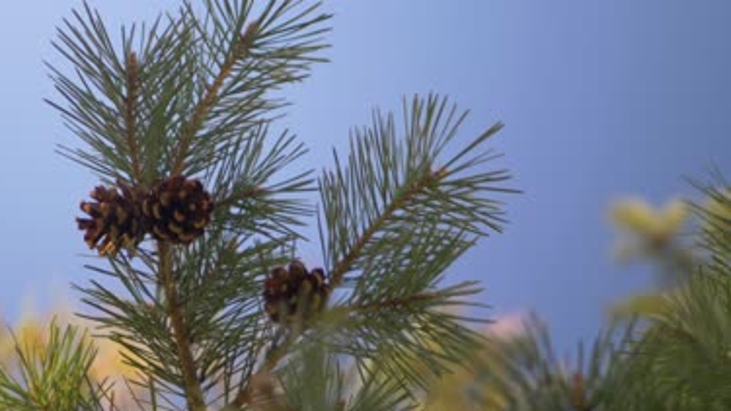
Looking through the camera, the pine cone cluster located at (145, 215) is about 91.0 centimetres away.
The photo places the brown pine cone located at (295, 293) at a depth of 87.8 centimetres.
In this photo, of the spot at pixel (406, 209) and the spot at pixel (603, 371), the more distant one is the spot at pixel (406, 209).
